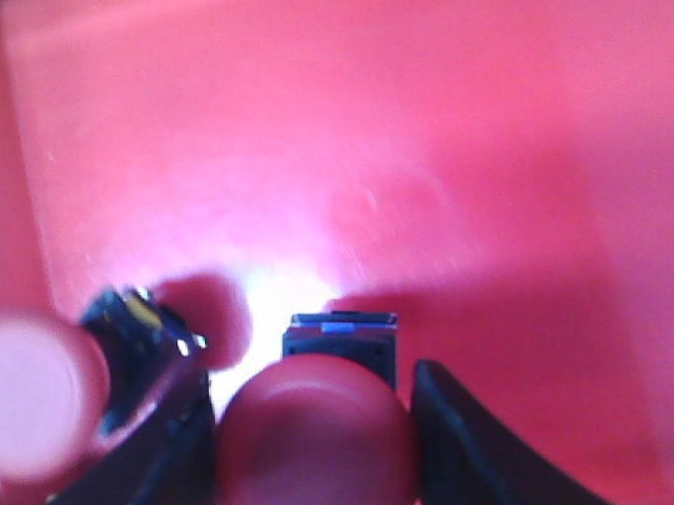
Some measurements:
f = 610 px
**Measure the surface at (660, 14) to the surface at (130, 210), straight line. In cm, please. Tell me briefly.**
That's roughly 18.9 cm.

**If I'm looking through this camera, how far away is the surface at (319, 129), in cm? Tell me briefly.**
I'd say 21.3 cm.

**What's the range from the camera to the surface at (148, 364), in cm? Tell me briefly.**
I'd say 17.6 cm.

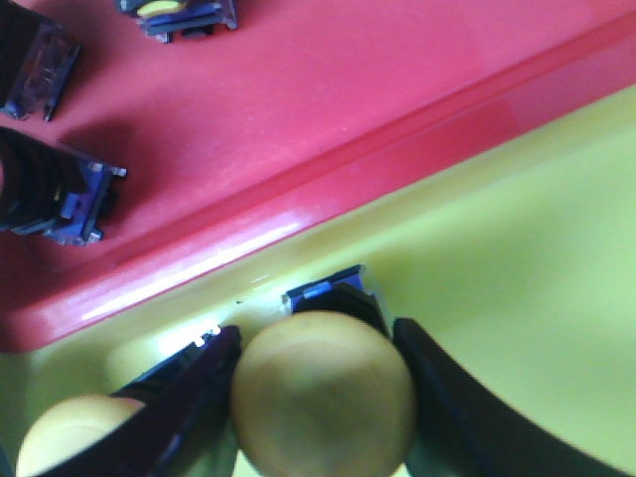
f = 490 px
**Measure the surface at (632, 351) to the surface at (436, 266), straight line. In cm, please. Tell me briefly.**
That's roughly 7.3 cm.

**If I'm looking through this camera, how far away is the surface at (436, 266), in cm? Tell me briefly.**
I'd say 18.0 cm.

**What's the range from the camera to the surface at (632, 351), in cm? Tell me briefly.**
I'd say 17.3 cm.

